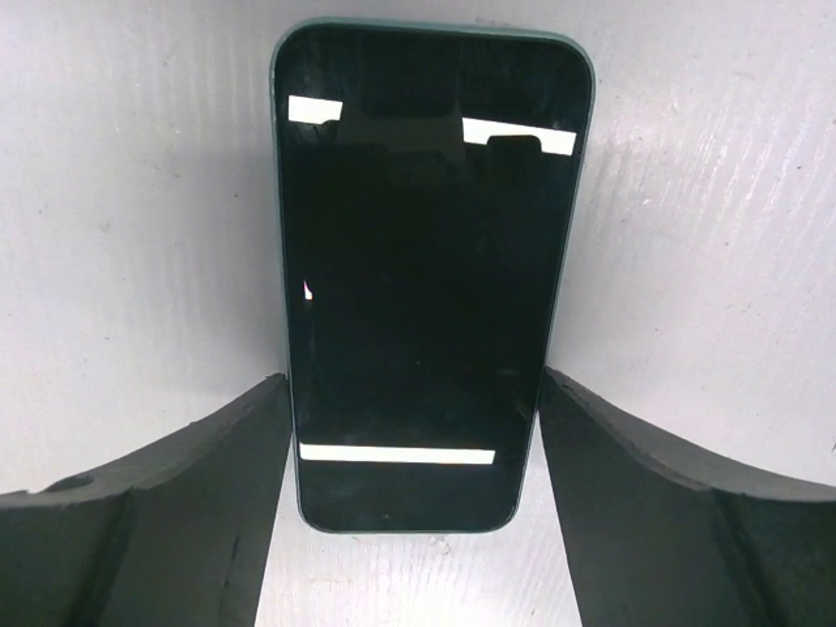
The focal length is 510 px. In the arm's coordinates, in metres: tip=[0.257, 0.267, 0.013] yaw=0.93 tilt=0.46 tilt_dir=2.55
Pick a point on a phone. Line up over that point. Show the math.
Phone: at (431, 143)
Where the gripper would land: (414, 380)
Error right in the picture ≈ 0.005 m
Error up in the picture ≈ 0.067 m
Picture right, in the arm's axes = (cos(yaw), sin(yaw)) = (cos(0.93), sin(0.93)) = (0.598, 0.802)
Picture up, in the arm's axes = (-sin(yaw), cos(yaw)) = (-0.802, 0.598)
Move = error right × picture right + error up × picture up = 0.005 × (0.598, 0.802) + 0.067 × (-0.802, 0.598) = (-0.051, 0.044) m
Target = tip + move = (0.257, 0.267) + (-0.051, 0.044) = (0.206, 0.311) m
Distance to move = √((-0.051)² + 0.044²) = 0.067 m
Lined up already (within 0.02 m)? 0.067 ≥ 0.02, so no
